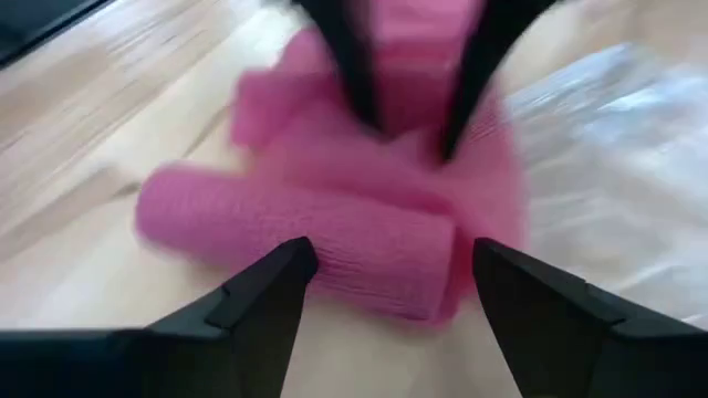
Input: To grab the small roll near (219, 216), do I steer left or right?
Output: Left
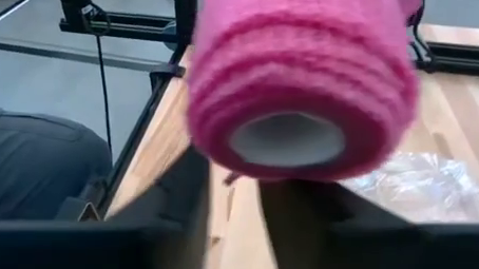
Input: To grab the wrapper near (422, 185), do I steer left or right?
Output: Right
